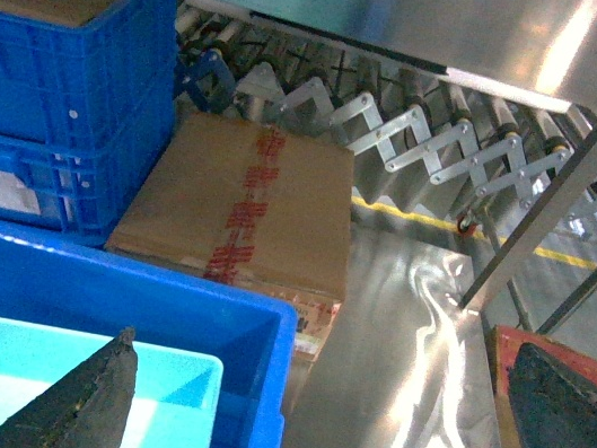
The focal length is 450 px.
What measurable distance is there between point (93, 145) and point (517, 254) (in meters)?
0.769

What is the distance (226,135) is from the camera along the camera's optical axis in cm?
93.9

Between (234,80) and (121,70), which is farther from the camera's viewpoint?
(234,80)

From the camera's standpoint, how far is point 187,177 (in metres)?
0.820

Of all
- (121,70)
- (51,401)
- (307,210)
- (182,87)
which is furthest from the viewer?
(182,87)

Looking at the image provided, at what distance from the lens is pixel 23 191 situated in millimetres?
629

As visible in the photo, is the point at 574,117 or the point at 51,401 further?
the point at 574,117

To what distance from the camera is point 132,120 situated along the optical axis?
68.8 cm

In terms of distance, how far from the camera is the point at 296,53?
3.392ft

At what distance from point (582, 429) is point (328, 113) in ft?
3.194

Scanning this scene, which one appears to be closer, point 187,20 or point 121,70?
point 121,70

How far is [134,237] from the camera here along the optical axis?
69.2cm

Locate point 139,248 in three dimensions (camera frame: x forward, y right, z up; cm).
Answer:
(68.2, -24.4, -3.8)

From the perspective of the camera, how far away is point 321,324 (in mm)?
730

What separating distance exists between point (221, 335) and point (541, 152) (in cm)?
86.8

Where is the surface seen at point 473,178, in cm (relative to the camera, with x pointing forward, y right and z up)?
(104.6, 39.4, 10.1)

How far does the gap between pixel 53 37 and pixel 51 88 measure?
0.207ft

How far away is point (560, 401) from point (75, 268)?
1.456ft

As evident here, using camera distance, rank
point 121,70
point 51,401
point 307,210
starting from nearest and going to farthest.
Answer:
point 51,401 < point 121,70 < point 307,210

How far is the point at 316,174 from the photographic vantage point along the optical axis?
918mm

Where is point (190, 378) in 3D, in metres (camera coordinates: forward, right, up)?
(0.464, -0.115, -0.163)

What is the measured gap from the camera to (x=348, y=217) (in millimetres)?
817

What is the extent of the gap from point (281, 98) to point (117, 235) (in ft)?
1.598
